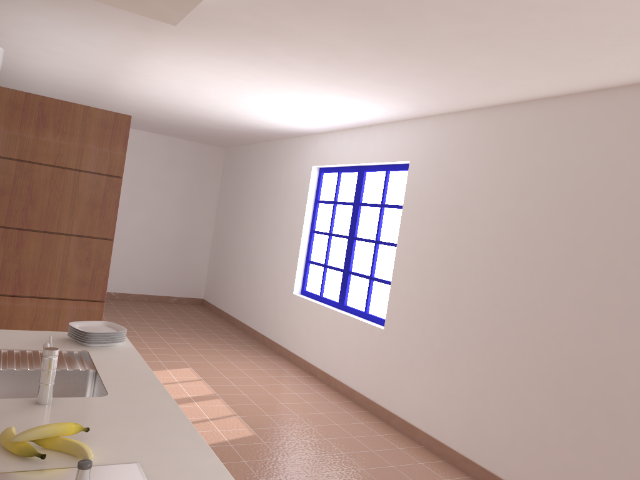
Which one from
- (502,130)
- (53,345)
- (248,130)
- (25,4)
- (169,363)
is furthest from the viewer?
(248,130)

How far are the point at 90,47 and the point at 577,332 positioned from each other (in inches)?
146

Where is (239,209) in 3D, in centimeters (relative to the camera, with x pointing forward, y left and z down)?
(788, 114, -43)

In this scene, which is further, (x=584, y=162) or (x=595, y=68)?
(x=584, y=162)

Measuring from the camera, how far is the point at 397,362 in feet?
14.6

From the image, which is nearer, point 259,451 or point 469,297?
point 259,451

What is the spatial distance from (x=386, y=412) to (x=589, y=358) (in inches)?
73.7

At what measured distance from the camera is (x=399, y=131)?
4813 millimetres

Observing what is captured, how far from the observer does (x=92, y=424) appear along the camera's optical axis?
163 cm

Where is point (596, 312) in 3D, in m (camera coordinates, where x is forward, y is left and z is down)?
(3.05, -1.52, 0.40)

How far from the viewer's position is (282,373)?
547 cm

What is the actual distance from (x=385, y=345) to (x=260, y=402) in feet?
3.71

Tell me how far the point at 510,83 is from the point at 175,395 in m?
3.31

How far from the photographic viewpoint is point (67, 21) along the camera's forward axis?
3417mm

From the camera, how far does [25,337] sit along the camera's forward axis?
244cm

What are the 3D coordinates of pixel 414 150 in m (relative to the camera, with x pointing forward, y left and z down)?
(4.61, -0.78, -0.75)

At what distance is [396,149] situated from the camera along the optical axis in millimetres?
4821

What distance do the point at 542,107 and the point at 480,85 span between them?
0.44m

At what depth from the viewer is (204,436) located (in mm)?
3650

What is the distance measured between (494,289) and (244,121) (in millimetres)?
3461

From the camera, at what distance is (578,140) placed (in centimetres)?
327

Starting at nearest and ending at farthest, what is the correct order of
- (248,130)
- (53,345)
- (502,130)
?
(53,345) → (502,130) → (248,130)

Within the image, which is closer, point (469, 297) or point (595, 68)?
point (595, 68)
